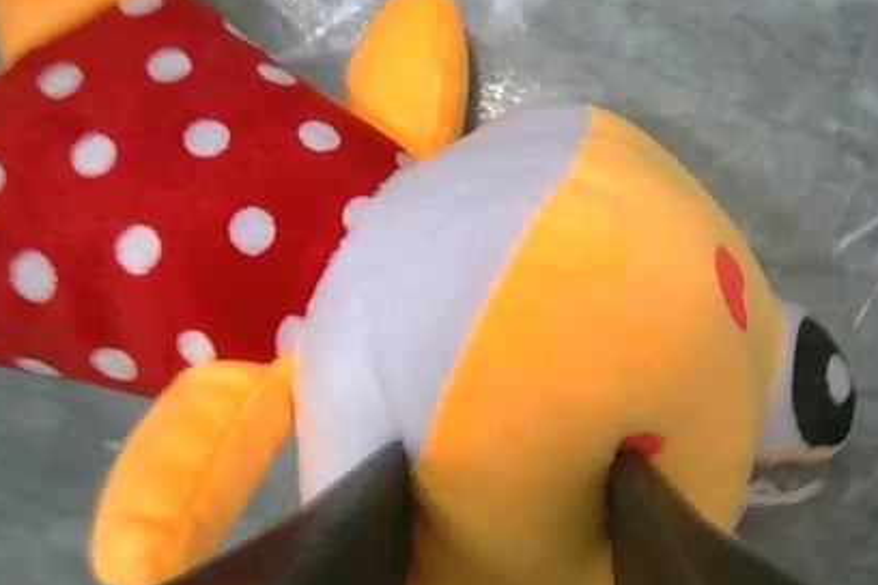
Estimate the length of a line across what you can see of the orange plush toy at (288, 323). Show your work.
Actual span ~ 11.8 cm
Endpoints: (96, 570), (466, 97)
Apparent span = sqrt((466 - 96)**2 + (570 - 97)**2) = 601 px
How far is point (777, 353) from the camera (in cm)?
16.5
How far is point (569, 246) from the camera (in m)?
0.128
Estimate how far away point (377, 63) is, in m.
0.180
